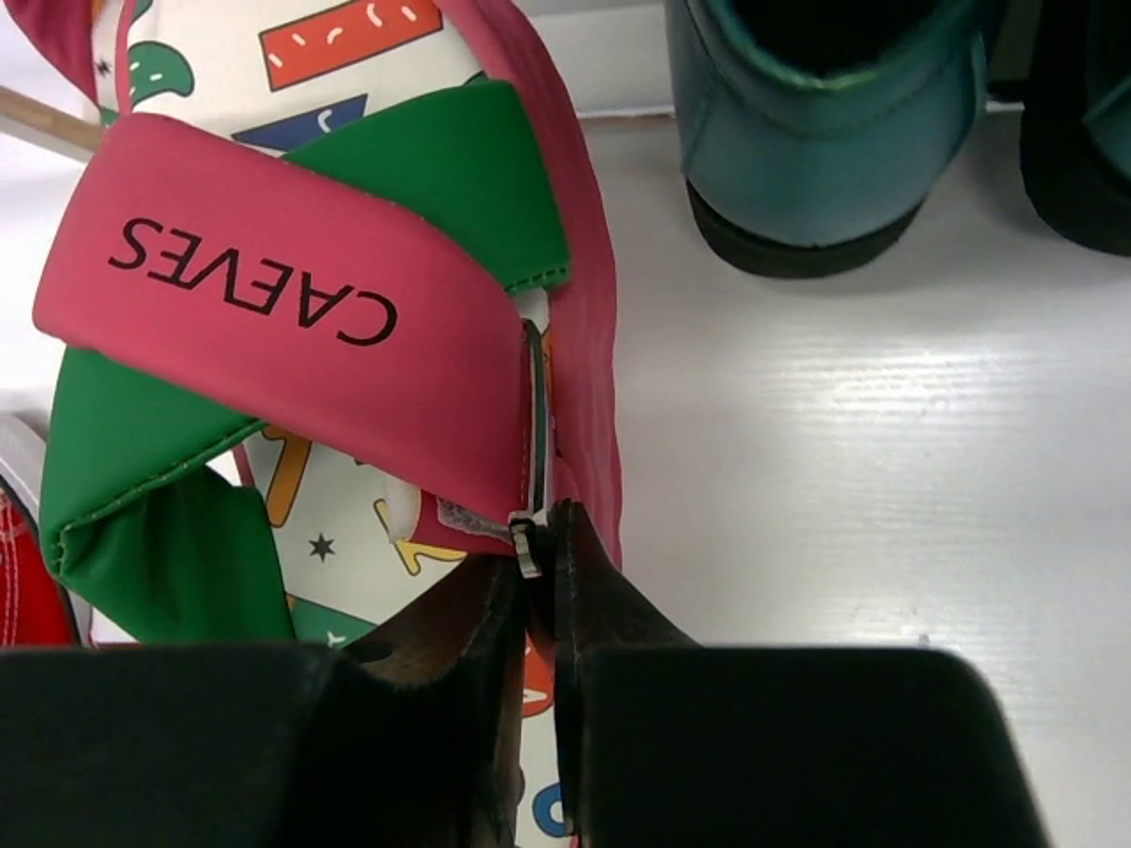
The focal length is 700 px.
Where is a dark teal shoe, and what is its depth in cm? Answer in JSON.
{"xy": [826, 110], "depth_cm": 13.3}
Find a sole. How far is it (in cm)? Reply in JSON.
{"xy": [755, 255], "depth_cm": 20.6}
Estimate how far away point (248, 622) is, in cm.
14.8
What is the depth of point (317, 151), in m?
0.125
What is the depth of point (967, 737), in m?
0.031
